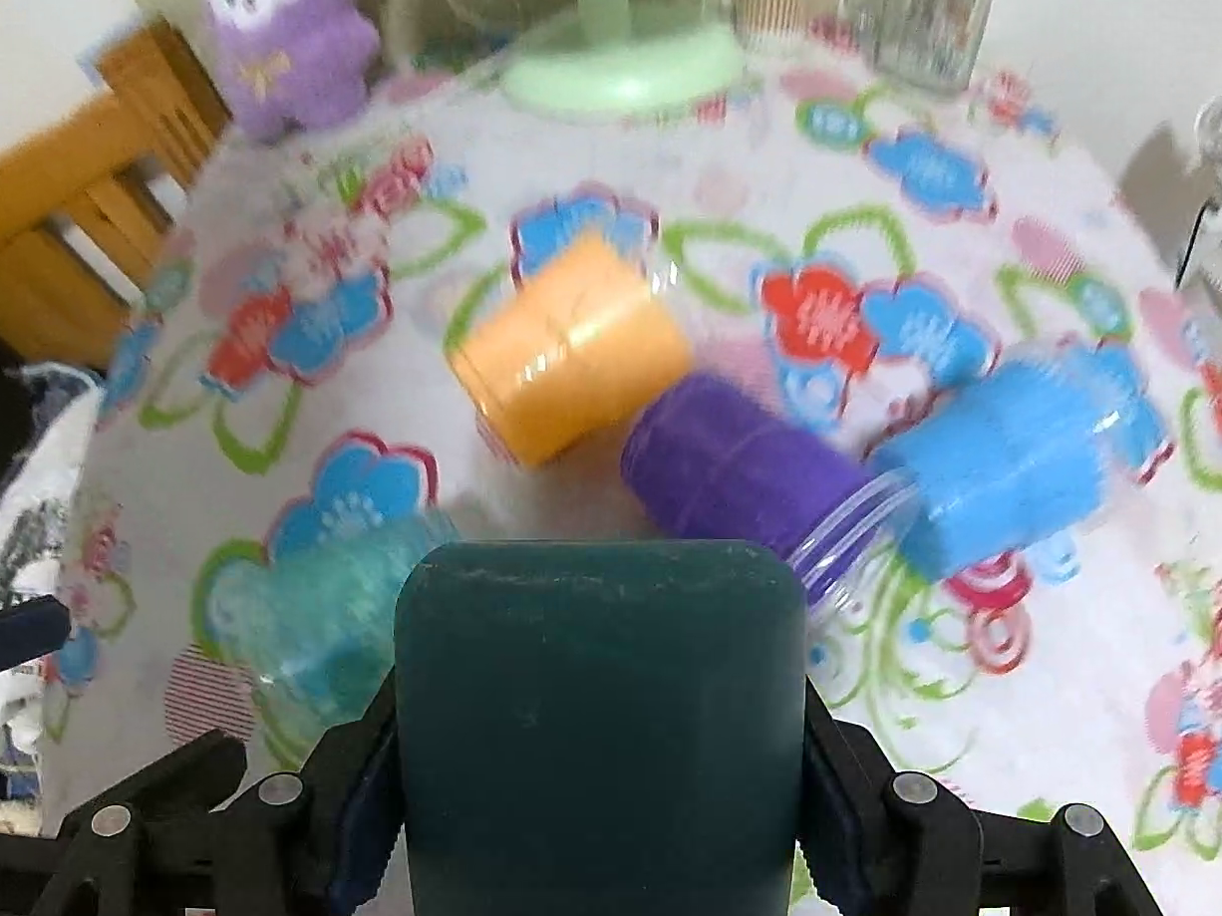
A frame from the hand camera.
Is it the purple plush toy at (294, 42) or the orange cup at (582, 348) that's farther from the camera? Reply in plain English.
Seen from the camera, of the purple plush toy at (294, 42) and the orange cup at (582, 348) the further one is the purple plush toy.
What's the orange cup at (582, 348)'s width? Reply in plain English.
The orange cup at (582, 348) is approximately 7.0 cm in width.
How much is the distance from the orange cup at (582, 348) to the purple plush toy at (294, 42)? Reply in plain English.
The distance separating the orange cup at (582, 348) and the purple plush toy at (294, 42) is roughly 36.0 cm.
